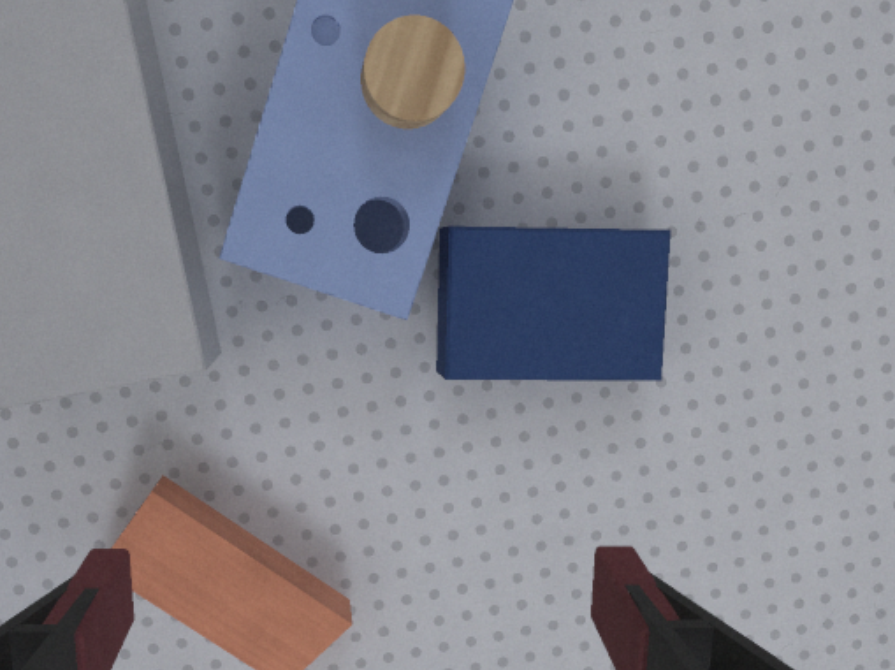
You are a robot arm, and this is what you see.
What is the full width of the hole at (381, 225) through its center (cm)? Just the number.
2
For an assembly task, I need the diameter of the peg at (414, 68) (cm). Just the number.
3
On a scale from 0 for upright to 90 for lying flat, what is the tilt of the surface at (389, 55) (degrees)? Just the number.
90
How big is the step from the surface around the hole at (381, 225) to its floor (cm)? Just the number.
2
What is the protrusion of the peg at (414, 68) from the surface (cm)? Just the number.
2
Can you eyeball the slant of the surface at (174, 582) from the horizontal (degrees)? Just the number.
31
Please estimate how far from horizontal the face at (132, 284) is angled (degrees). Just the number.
0
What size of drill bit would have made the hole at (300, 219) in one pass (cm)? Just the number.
1
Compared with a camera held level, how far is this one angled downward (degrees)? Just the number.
81
